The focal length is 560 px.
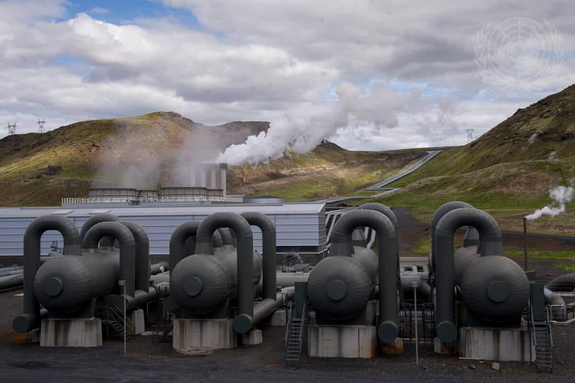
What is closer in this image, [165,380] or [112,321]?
[165,380]

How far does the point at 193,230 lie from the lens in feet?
126

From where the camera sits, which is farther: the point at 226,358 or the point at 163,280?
the point at 163,280

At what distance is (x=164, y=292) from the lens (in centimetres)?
4503

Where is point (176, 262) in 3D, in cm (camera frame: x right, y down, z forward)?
(-759, 483, 3847)

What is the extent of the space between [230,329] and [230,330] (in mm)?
99

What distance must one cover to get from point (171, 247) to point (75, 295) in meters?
6.84

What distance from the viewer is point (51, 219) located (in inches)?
1449

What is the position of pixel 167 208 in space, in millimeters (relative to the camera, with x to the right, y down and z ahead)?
(-16097, 2313, 75688)

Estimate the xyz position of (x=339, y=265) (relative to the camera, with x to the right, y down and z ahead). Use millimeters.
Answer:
(2893, 4133, 31406)

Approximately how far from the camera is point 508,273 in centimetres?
2969

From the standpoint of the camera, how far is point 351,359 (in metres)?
31.5

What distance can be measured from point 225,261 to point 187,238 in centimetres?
497

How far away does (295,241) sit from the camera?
6794 cm

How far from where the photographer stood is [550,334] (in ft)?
96.0

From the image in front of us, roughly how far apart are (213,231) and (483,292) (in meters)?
16.3

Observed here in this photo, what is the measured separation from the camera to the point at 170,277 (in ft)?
111

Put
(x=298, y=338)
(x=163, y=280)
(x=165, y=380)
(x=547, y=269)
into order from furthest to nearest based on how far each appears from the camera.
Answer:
1. (x=547, y=269)
2. (x=163, y=280)
3. (x=298, y=338)
4. (x=165, y=380)

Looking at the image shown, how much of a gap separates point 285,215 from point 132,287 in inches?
1220

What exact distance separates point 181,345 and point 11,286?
3605cm

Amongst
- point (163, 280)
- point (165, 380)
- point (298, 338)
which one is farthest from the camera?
point (163, 280)

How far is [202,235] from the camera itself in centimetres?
3497

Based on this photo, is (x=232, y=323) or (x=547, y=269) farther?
(x=547, y=269)
